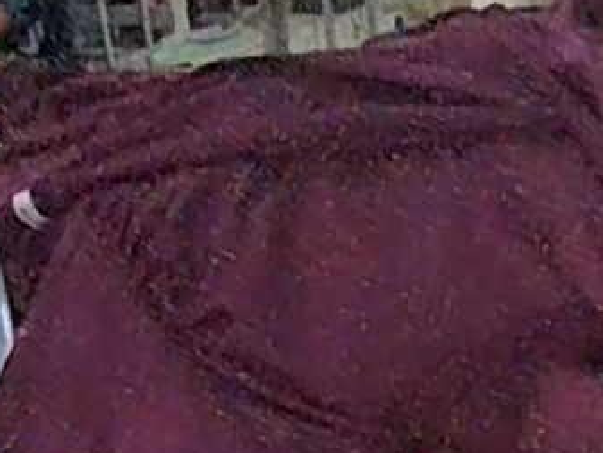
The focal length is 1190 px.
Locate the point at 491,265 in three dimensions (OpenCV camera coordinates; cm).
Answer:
(11.1, 2.3, 69.7)

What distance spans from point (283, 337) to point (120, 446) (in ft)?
0.35

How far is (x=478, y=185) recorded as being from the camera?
74.1cm

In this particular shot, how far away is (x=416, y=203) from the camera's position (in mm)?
729

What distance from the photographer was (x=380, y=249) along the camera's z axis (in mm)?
701

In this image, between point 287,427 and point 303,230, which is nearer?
point 287,427

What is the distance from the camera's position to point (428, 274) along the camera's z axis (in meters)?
0.69

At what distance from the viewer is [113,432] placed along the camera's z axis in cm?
64.6

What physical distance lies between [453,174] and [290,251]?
12.3 cm

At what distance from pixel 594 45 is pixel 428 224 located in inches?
8.25

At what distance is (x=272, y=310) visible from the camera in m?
0.67

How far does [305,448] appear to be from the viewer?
61.7cm

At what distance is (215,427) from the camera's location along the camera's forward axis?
0.64 m

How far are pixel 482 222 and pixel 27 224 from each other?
0.29 m

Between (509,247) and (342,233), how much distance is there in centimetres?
10.0

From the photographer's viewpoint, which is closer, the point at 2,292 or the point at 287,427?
the point at 287,427

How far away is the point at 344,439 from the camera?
24.15 inches

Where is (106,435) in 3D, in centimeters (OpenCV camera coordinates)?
(-10.6, 11.3, 64.5)

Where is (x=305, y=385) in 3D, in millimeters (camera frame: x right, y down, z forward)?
(2, 85, 639)

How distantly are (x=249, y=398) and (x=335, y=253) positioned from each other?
0.336 ft
